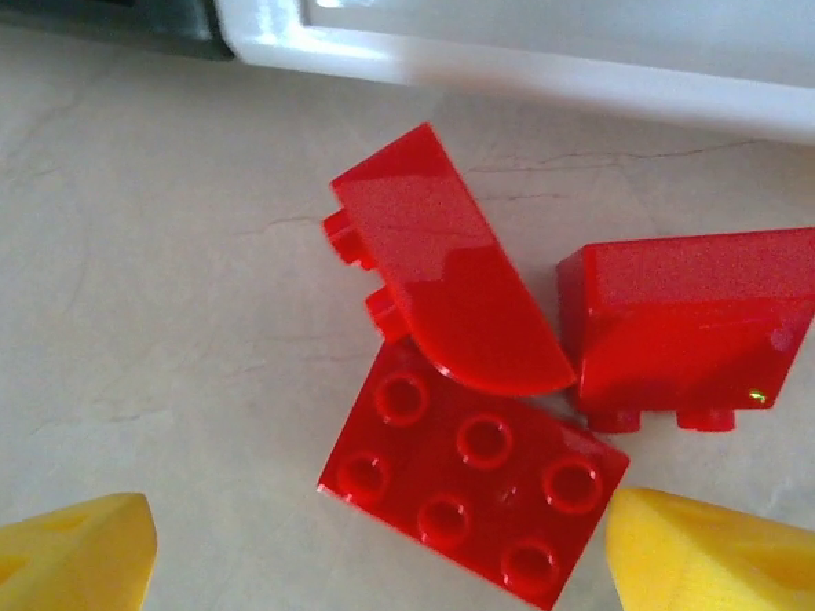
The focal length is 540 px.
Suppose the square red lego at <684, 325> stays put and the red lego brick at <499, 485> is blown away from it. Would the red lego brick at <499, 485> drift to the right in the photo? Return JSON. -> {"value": "no"}
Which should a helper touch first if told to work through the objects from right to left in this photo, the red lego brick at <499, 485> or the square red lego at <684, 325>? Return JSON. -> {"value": "the square red lego"}
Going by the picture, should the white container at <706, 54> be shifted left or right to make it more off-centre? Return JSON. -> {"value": "right"}
